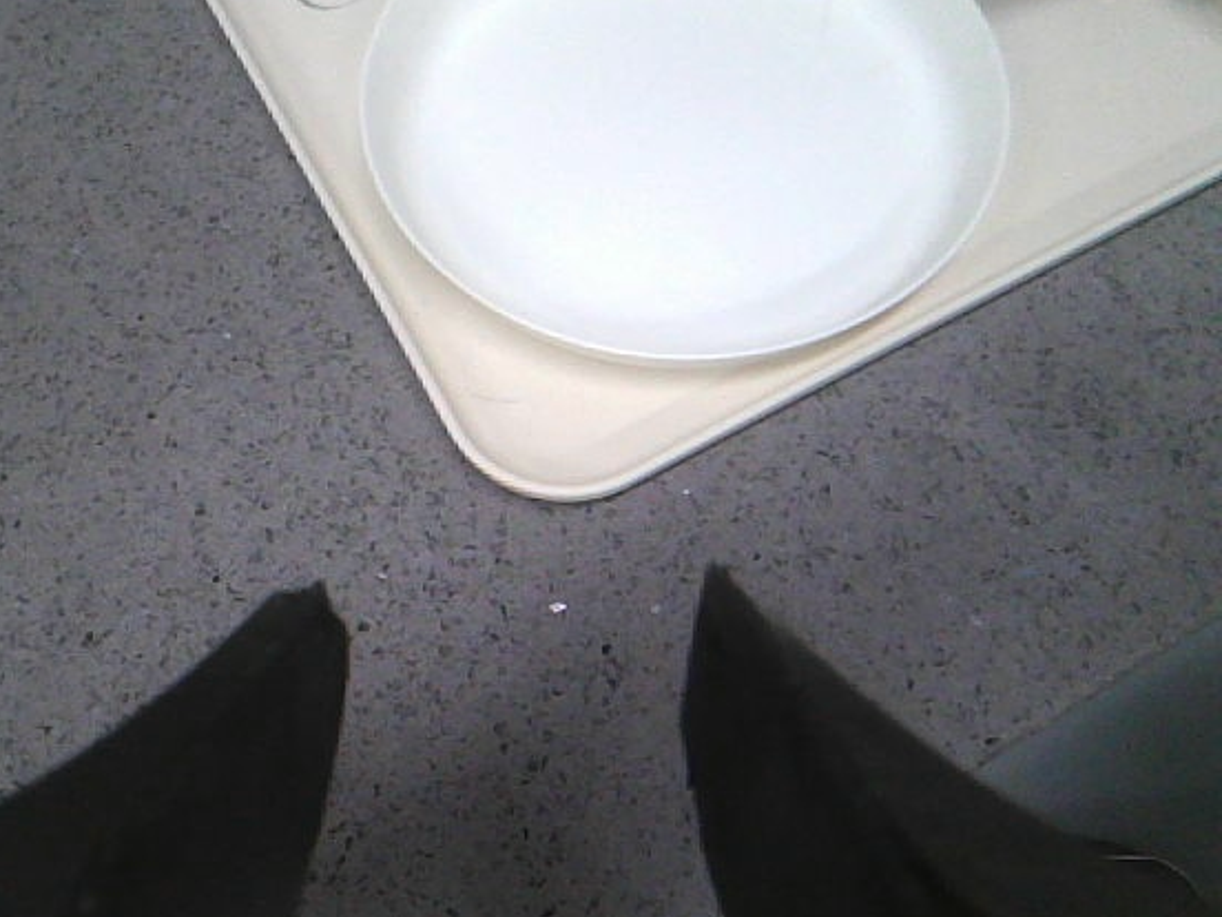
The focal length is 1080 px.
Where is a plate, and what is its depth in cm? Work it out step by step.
Location: (694, 151)
Opposite edges: (366, 151), (1003, 151)
Span in the image = 1003 - 366 = 637 px
Actual span ≈ 17.9 cm
Distance from the camera = focal length * actual span / span in the image = 1080 * 17.9 / 637 = 30.3 cm
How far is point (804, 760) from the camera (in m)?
0.090
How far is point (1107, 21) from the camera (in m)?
0.340
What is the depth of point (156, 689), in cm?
26.5
